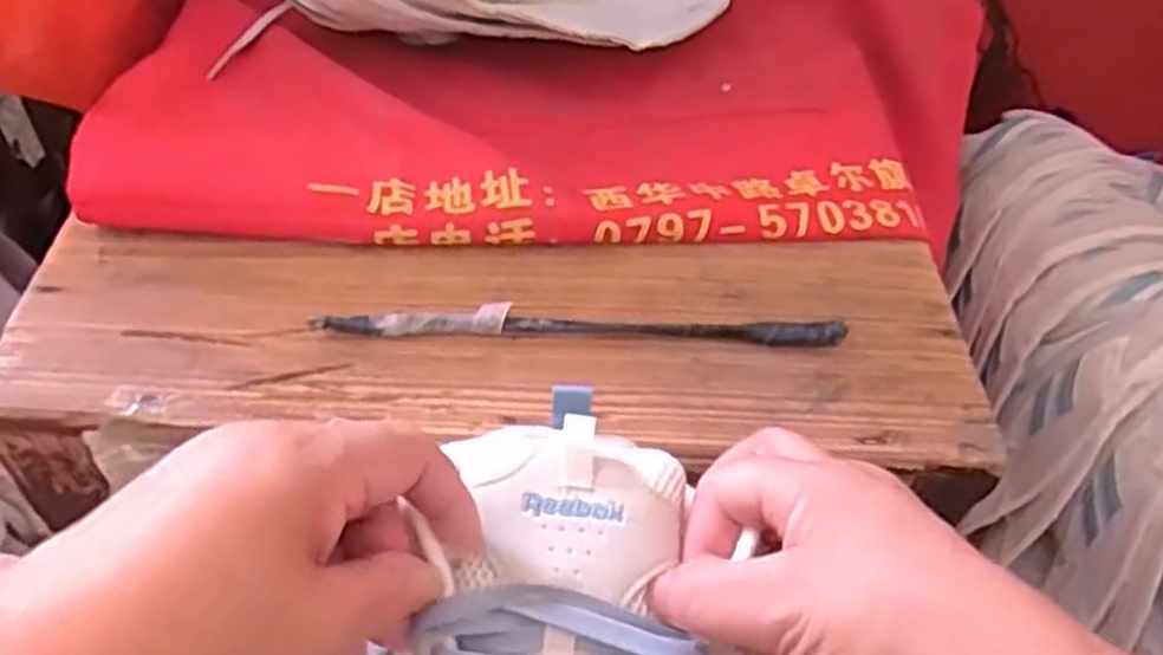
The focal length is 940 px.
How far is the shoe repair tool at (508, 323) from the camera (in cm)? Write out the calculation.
Edge pixels: (322, 316), (847, 330)
True size parallel to the image plane ≈ 23.1 cm
Apparent size = √((847 - 322)² + (330 - 316)²) = 525 px
Depth = focal length × true size / apparent size = 940 × 23.1 / 525 = 41.4 cm
